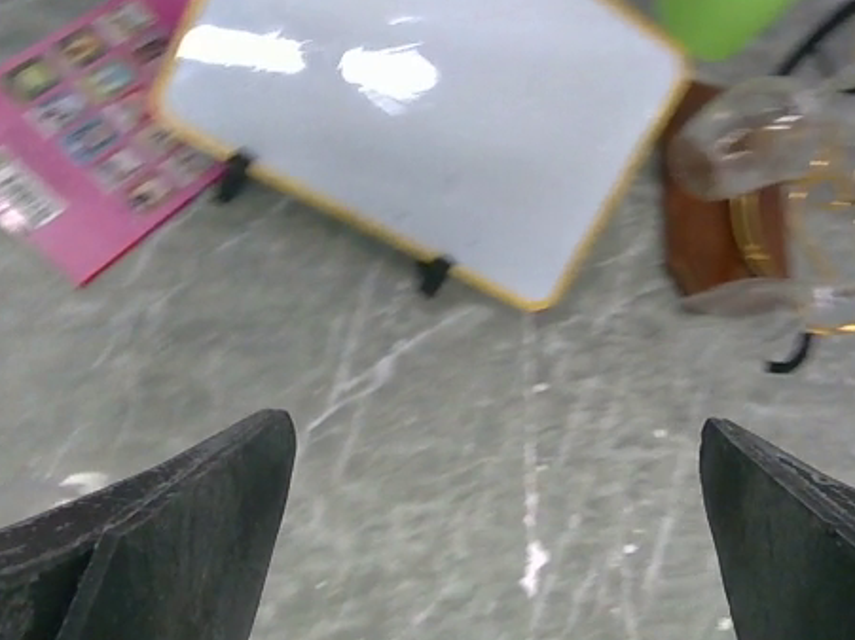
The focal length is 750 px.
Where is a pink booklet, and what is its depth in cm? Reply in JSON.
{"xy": [54, 139], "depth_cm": 45.6}
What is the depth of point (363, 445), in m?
0.503
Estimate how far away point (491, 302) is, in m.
0.563
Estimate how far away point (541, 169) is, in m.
0.516
